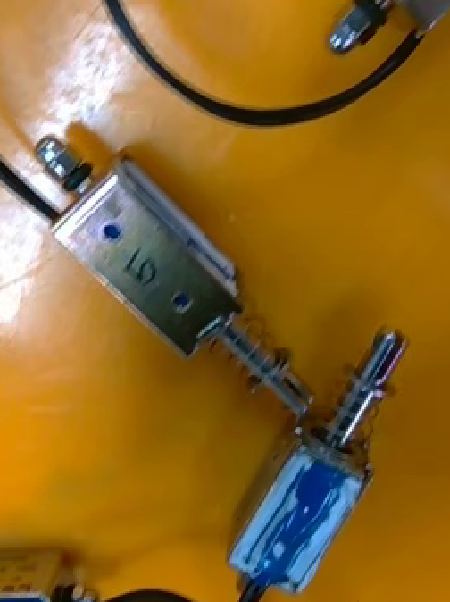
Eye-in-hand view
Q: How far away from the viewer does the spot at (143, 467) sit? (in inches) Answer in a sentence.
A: I'd say 5.5 inches.
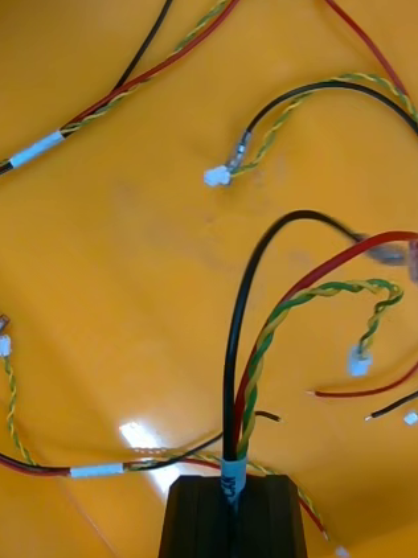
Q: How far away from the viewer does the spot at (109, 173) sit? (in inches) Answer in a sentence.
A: I'd say 8.0 inches.
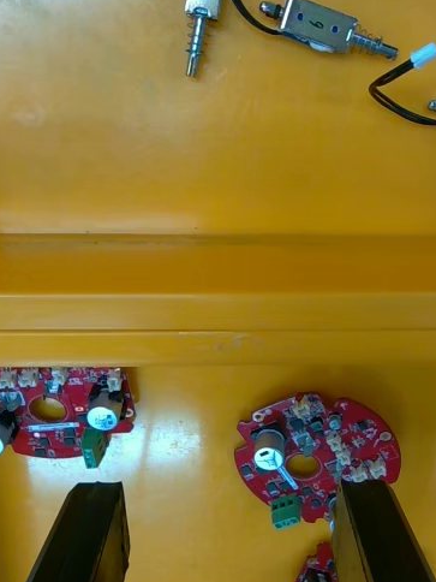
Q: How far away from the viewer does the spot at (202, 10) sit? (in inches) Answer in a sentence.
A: I'd say 7.1 inches.
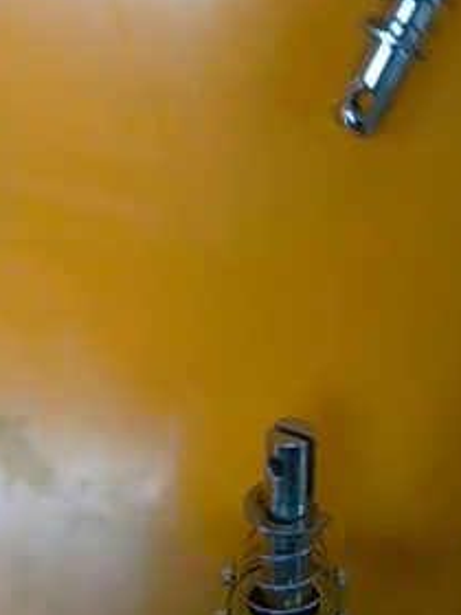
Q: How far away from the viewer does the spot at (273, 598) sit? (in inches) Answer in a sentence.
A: I'd say 3.9 inches.
